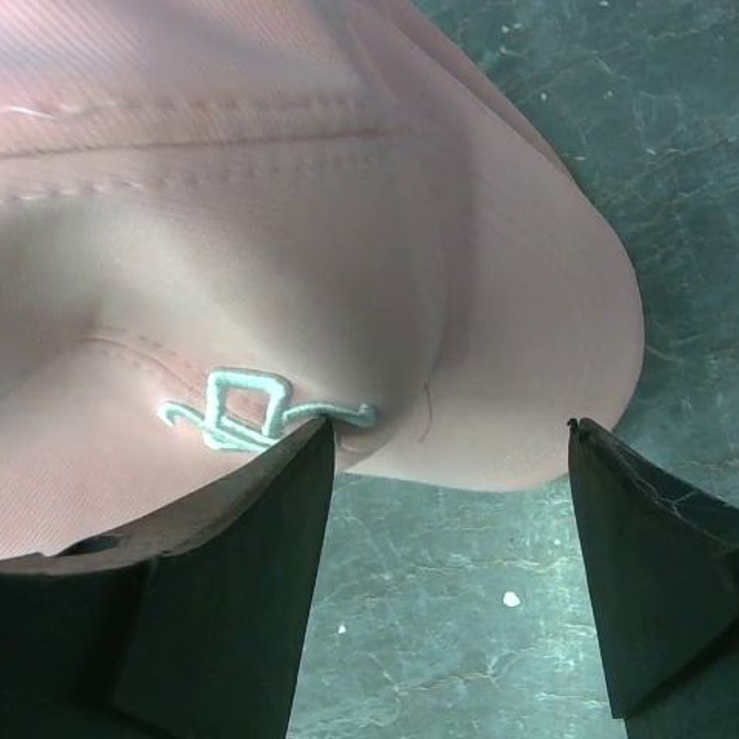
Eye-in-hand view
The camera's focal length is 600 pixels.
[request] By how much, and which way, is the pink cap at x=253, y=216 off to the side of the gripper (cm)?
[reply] left: 3.4cm
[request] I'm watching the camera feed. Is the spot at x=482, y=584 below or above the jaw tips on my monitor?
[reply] below
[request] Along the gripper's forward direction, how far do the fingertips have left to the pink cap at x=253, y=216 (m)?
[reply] around 0.007m
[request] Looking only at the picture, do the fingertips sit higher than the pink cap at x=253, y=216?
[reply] no
